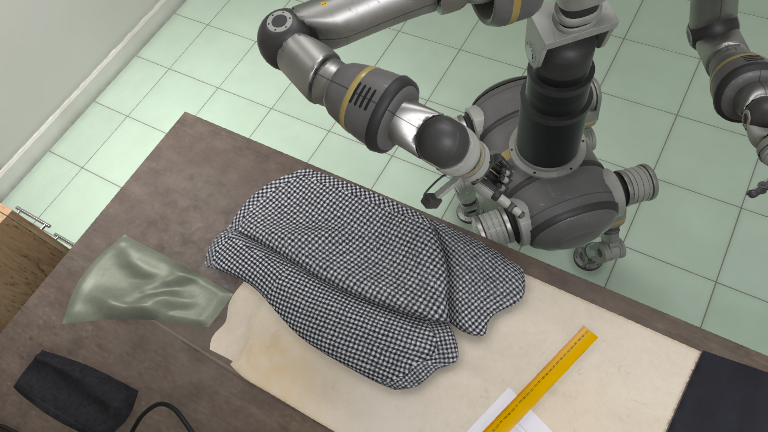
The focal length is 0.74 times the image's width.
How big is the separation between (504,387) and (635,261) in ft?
3.590

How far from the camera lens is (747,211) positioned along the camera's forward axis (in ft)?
6.428

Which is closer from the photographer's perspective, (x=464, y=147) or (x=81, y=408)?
(x=464, y=147)

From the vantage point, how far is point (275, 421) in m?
1.083

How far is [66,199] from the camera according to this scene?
7.926 feet

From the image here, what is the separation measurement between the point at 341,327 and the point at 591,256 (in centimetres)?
103.3

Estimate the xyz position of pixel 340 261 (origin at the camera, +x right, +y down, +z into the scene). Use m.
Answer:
(-0.091, 0.095, 1.196)

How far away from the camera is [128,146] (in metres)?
2.506

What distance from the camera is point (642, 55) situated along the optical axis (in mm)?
2336

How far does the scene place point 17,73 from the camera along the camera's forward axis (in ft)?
7.623

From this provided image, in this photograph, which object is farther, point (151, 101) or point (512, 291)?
point (151, 101)

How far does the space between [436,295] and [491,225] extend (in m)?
0.431

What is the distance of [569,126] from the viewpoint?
1314 millimetres

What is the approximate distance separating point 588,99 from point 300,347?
33.03 inches

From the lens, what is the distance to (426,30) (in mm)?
2577

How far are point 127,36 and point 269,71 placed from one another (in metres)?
0.721

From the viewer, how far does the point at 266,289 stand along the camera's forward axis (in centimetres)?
119.6

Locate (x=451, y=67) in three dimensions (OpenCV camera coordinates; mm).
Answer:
(288, -634, 2453)

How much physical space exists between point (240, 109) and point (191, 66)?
397mm

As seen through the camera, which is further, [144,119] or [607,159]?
[144,119]

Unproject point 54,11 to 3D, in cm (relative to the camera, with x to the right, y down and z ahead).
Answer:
(-135.3, -83.9, 235.9)

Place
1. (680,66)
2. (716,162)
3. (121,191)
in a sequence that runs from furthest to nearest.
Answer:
1. (680,66)
2. (716,162)
3. (121,191)

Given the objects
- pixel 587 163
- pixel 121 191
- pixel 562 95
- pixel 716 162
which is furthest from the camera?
pixel 716 162
